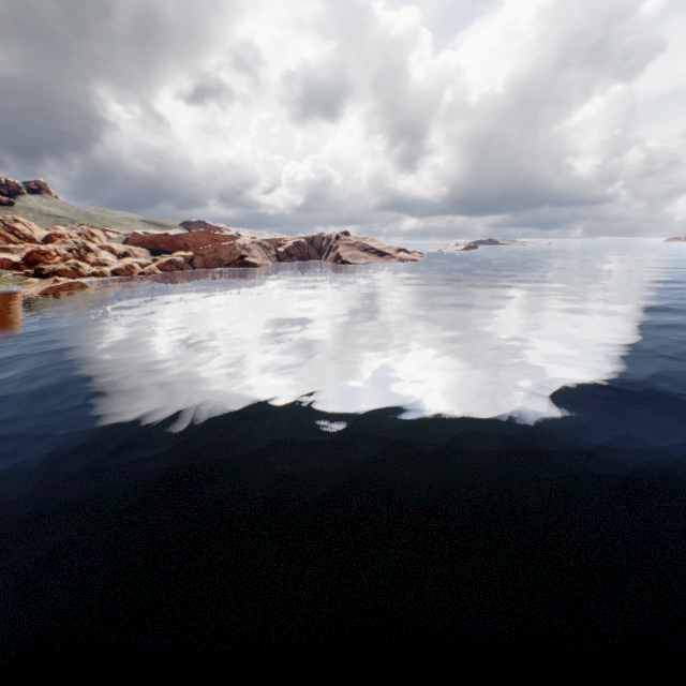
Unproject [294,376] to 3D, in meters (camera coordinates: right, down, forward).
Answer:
(-3.15, 2.18, 22.12)

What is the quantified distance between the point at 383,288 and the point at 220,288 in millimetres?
29518

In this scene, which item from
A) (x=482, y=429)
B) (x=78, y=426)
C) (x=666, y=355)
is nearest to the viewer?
(x=482, y=429)

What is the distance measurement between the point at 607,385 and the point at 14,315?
203 feet

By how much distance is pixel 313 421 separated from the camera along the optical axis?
54.9 ft

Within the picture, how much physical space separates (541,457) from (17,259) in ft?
351

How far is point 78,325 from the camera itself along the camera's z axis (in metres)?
37.5

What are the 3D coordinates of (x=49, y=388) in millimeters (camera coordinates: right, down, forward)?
(-18216, 2831, 21312)

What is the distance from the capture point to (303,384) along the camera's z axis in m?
20.9

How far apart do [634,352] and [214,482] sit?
29239 mm

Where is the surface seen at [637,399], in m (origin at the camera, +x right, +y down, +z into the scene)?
(15.56, 2.98, 18.14)

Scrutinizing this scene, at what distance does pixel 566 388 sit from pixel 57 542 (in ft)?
77.1

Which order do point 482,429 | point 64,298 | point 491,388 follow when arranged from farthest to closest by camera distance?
1. point 64,298
2. point 491,388
3. point 482,429

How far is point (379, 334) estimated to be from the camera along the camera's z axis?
31156mm

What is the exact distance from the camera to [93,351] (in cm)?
2847

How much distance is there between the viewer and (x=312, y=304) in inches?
1794

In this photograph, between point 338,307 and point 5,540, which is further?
point 338,307

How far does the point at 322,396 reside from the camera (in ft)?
63.5

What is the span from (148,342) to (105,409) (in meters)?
13.5

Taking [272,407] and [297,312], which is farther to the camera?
[297,312]

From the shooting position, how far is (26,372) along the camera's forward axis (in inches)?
948

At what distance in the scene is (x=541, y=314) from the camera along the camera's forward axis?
37.2 metres

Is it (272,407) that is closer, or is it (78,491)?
(78,491)
